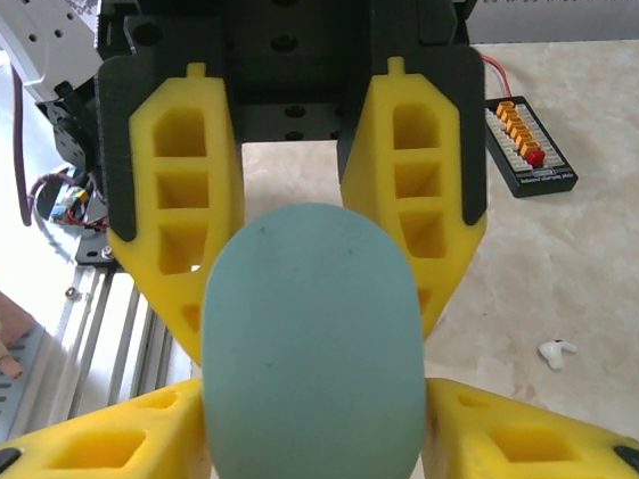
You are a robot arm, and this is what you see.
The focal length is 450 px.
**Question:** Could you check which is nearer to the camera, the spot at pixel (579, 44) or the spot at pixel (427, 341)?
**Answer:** The spot at pixel (427, 341).

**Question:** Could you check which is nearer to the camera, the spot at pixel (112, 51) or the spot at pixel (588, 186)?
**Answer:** The spot at pixel (112, 51).

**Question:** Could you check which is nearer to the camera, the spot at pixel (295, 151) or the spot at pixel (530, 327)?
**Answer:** The spot at pixel (530, 327).

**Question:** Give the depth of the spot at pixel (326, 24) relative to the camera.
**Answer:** 11.0 cm.

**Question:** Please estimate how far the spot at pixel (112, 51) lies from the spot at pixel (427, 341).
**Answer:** 34.0 cm.

